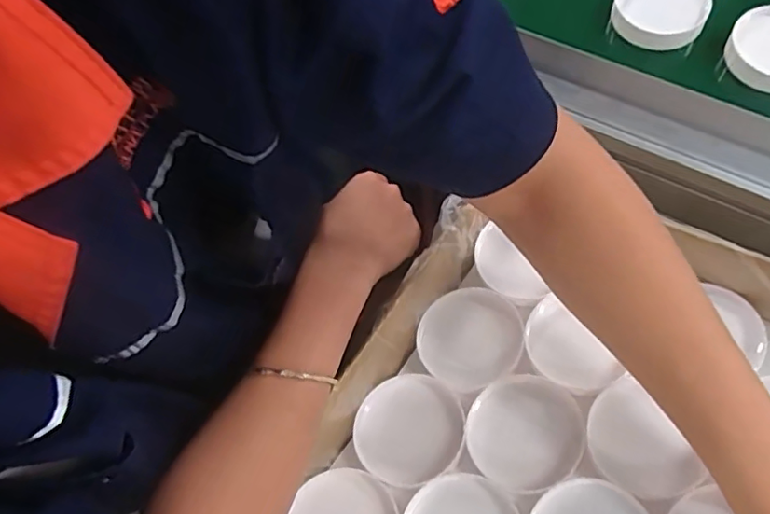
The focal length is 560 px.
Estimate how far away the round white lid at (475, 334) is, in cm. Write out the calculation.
Edges: (469, 287), (469, 395)
True span ≈ 8.0 cm
Span in the image = 395 - 287 = 108 px
Distance from the camera = focal length * true span / span in the image = 560 * 8.0 / 108 = 41.5 cm
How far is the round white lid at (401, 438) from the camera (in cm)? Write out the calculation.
Edges: (409, 373), (409, 490)
True span ≈ 8.1 cm
Span in the image = 490 - 373 = 117 px
Distance from the camera = focal length * true span / span in the image = 560 * 8.1 / 117 = 38.8 cm
